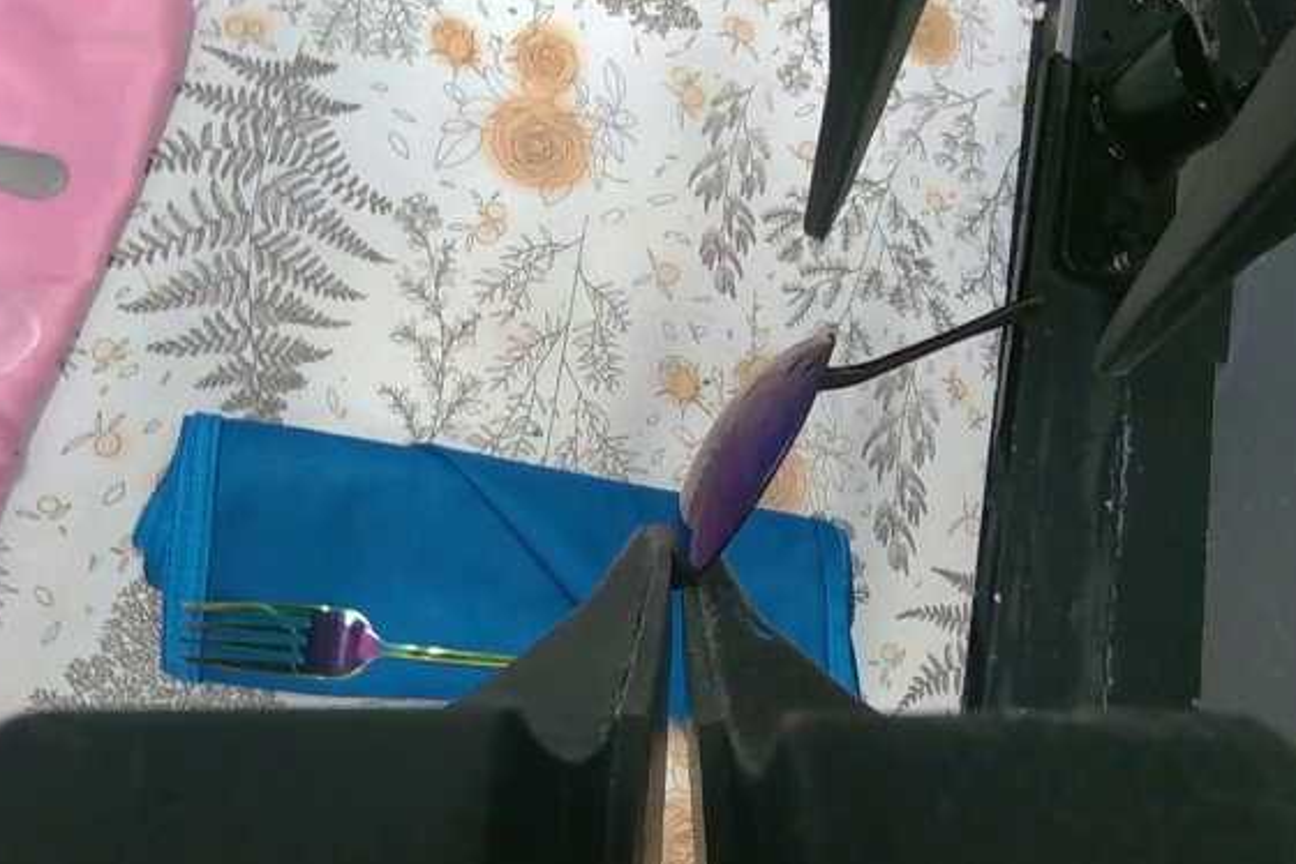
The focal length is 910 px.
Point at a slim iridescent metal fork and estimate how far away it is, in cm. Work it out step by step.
Position in the image: (273, 638)
Edges: (186, 633), (502, 654)
Apparent size = √((502 - 186)² + (654 - 633)²) = 317 px
Real size ≈ 10.1 cm
Depth = focal length · real size / apparent size = 910 · 10.1 / 317 = 29.0 cm
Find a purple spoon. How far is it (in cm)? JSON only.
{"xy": [745, 447], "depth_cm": 13.3}
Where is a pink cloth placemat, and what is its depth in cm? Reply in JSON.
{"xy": [79, 31], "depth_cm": 32.5}
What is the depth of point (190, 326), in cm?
32.5
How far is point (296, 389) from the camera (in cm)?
33.2
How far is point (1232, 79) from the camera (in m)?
0.387
